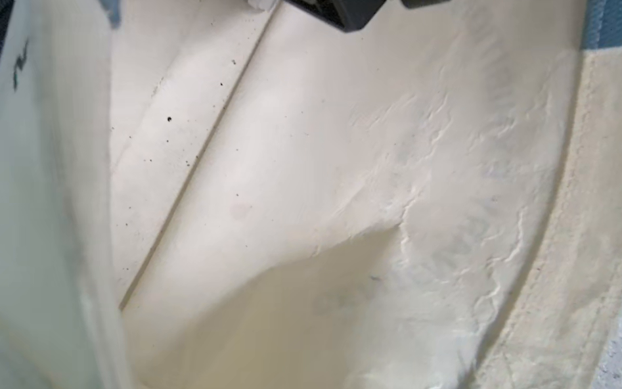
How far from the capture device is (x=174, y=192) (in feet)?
0.891

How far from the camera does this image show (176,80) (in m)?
0.280

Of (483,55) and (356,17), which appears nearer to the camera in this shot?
(356,17)

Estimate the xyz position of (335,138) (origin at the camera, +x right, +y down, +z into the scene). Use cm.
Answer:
(1.3, -3.1, 27.8)

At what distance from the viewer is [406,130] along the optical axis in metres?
0.260

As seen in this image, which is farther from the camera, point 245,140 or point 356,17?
point 245,140

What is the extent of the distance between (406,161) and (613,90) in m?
0.091

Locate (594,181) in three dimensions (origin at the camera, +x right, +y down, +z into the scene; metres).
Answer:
(0.123, -0.005, 0.223)

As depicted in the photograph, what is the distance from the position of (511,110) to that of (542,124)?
0.014 m

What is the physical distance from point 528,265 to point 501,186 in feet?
0.121

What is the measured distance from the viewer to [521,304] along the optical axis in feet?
0.659

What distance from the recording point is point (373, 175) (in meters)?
0.262

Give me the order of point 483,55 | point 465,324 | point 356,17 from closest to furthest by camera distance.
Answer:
point 356,17
point 465,324
point 483,55

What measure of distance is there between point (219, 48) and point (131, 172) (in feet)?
0.319

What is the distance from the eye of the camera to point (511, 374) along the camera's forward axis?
0.189 meters

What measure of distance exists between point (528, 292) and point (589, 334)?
0.031m

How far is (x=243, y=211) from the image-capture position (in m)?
0.273

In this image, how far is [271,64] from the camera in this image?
0.964ft

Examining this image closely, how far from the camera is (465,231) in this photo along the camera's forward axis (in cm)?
22.1

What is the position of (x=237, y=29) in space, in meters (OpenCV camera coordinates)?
(-0.051, -0.103, 0.294)

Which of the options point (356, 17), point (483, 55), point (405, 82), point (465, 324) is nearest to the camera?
point (356, 17)

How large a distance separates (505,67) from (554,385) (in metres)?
0.135

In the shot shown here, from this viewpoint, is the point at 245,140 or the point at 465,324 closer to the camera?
the point at 465,324
